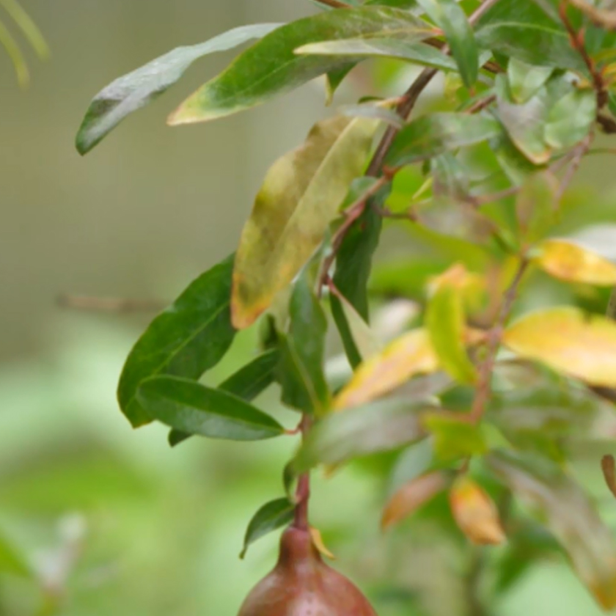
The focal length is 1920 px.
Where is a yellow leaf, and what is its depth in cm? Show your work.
Location: (295, 212)
Edges: (233, 324), (351, 119)
Size in the image = √((351 - 233)² + (324 - 119)²) = 237 px
True size ≈ 5.2 cm
Distance = focal length · true size / size in the image = 1920 · 5.2 / 237 = 42.1 cm
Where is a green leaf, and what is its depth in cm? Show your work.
Location: (292, 68)
Edges: (168, 119), (411, 12)
Size in the image = √((411 - 168)² + (119 - 12)²) = 266 px
True size ≈ 5.9 cm
Distance = focal length · true size / size in the image = 1920 · 5.9 / 266 = 42.6 cm
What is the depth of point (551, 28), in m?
0.412
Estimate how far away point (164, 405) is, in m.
0.414
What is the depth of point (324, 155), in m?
0.422
